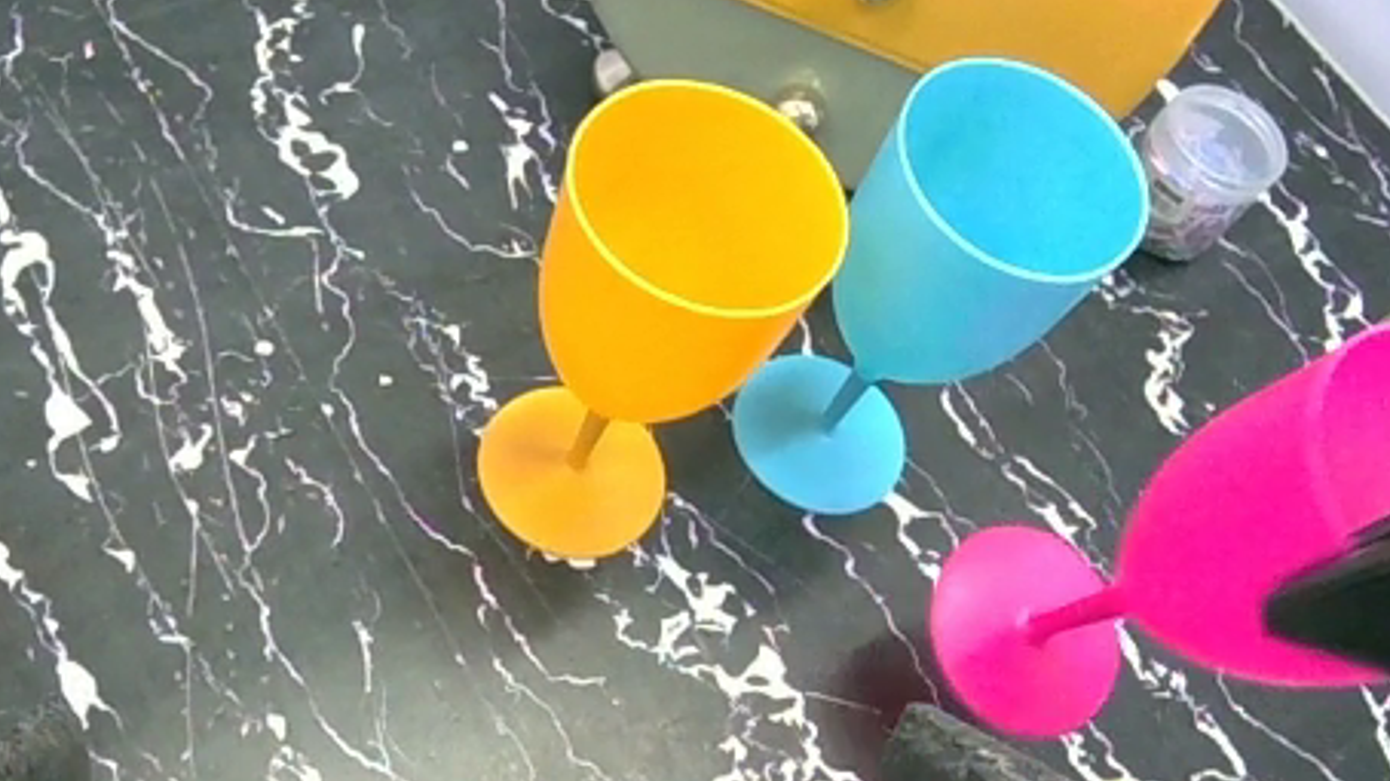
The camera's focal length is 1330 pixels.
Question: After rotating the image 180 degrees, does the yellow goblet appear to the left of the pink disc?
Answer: No.

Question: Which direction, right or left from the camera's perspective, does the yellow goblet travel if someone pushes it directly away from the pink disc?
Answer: Left.

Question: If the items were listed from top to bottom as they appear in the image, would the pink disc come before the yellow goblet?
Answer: No.

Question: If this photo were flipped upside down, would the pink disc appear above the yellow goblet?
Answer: Yes.

